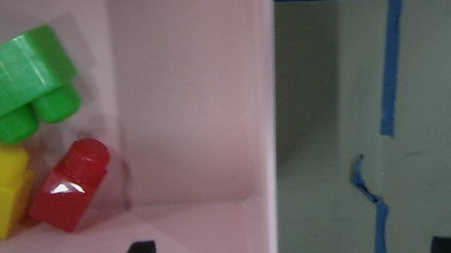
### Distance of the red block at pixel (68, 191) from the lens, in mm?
It's about 293 mm away.

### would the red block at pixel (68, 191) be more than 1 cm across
yes

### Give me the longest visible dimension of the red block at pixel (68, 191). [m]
I'd put the red block at pixel (68, 191) at 0.062 m.

